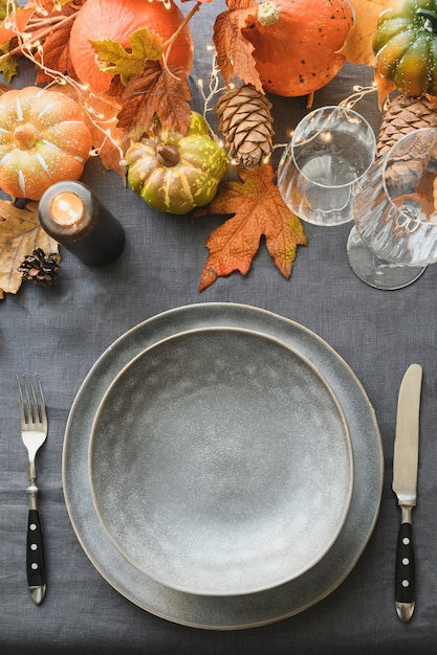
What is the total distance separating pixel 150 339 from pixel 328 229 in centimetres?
27

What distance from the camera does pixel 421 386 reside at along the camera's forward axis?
2.80 ft

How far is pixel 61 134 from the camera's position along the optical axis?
34.8 inches

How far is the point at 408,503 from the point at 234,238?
395 millimetres

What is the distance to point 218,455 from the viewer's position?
844 mm

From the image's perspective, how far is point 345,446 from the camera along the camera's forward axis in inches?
31.0

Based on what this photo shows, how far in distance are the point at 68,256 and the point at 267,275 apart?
27 cm

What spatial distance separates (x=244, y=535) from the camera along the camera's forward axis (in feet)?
2.72

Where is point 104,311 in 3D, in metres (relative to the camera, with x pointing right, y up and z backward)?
(-0.15, 0.02, -0.91)

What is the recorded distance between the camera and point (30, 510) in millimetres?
852

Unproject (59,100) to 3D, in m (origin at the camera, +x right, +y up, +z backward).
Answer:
(-0.21, 0.29, -0.89)

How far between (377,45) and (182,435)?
54cm

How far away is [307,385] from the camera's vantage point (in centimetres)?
82

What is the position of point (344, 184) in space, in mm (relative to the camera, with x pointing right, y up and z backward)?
(156, 177, -848)

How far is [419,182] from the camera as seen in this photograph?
32.7 inches

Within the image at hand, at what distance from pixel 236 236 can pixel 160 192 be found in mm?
116

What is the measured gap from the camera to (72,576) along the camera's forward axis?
84cm

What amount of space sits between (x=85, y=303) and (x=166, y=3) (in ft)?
1.30
